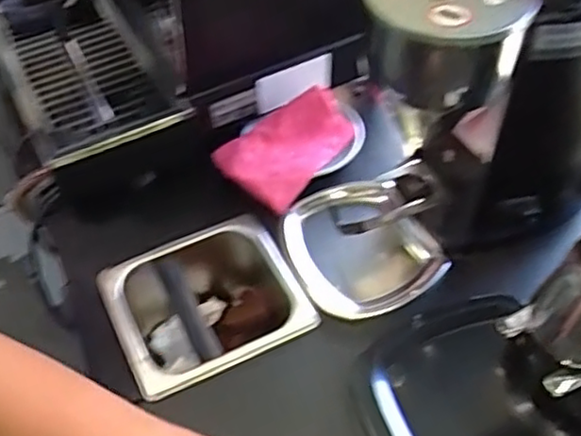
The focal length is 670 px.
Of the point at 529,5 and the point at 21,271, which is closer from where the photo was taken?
the point at 529,5

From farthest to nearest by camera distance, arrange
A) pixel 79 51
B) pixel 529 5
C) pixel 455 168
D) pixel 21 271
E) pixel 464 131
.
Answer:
pixel 21 271 > pixel 79 51 > pixel 455 168 > pixel 464 131 > pixel 529 5

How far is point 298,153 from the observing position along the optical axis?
2.472 ft

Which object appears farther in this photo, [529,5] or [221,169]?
[221,169]

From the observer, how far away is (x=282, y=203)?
719 mm

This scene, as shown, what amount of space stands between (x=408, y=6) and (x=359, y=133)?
0.999 feet

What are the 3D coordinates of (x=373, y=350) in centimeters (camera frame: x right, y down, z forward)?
(7.6, 12.3, 62.2)

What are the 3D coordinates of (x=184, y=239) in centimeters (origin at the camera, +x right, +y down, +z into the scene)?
(-11.3, 2.3, 70.8)

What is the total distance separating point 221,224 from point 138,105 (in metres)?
0.159

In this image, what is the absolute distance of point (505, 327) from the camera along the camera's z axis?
489 millimetres

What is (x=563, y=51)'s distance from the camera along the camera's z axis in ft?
1.682

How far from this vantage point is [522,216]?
62.2 centimetres

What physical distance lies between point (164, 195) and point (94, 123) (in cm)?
11.2

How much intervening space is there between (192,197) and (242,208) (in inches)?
2.34

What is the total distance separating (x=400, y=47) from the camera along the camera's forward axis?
0.520 metres

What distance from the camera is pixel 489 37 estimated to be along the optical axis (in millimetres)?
463

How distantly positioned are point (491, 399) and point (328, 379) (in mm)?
141

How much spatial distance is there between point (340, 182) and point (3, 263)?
1.491 metres

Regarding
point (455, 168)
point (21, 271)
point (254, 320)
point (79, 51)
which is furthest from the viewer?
point (21, 271)

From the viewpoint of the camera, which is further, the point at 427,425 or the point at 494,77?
the point at 427,425

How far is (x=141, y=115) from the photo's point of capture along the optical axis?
70.9cm

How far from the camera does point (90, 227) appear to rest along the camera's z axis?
2.491ft

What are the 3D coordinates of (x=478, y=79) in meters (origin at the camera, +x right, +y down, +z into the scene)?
(0.139, -0.102, 0.499)
